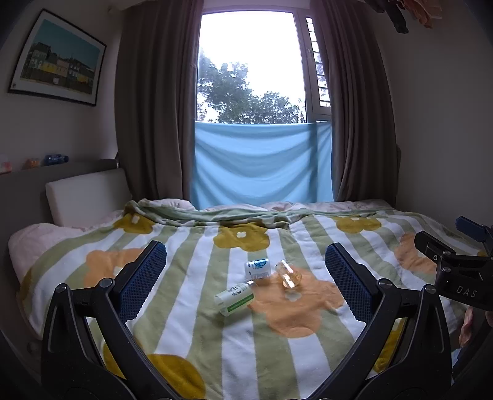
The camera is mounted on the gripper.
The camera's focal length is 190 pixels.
What width must the gripper clear to close on the blue label in centimeters?
8.0 centimetres
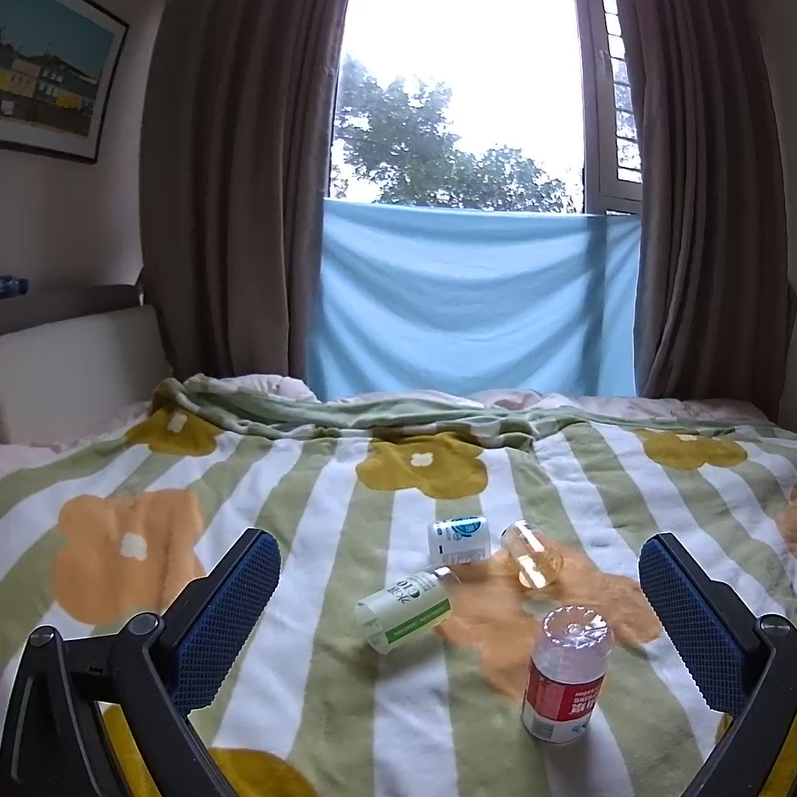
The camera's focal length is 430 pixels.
What width must the gripper clear to close on the white jar in centimeters?
7.8 centimetres
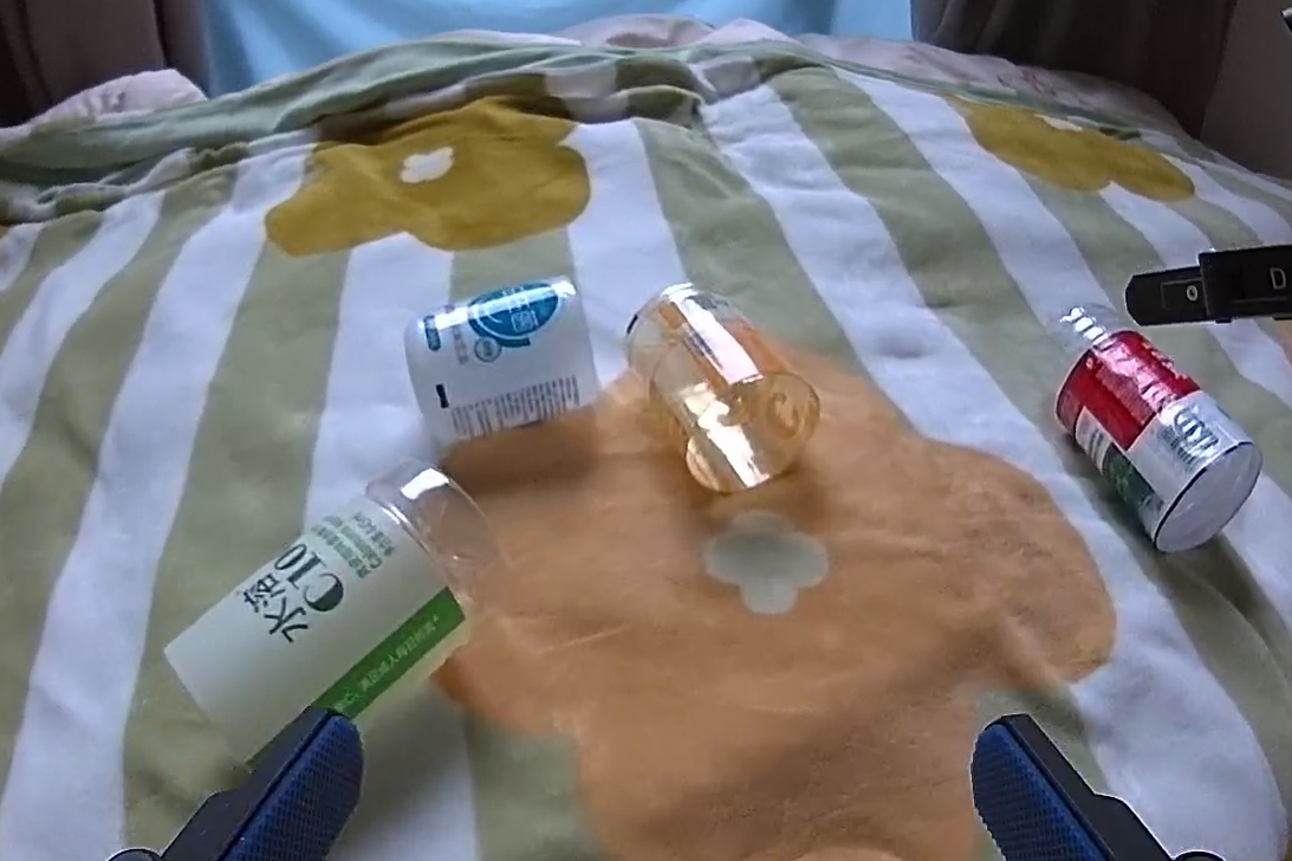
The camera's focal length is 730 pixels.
What width must the gripper clear to close on the amber cup in centimeters?
5.0 centimetres
